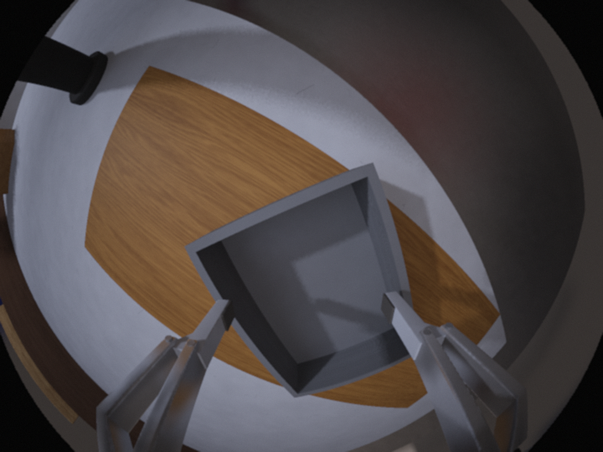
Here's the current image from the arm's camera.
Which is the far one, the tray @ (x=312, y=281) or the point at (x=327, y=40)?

the point at (x=327, y=40)

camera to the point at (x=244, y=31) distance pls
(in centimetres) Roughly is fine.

13 cm

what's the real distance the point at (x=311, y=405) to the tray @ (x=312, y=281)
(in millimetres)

238 mm

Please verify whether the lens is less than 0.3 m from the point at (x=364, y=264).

yep

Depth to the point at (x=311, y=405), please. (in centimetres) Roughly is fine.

22 cm

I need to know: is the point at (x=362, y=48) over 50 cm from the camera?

yep

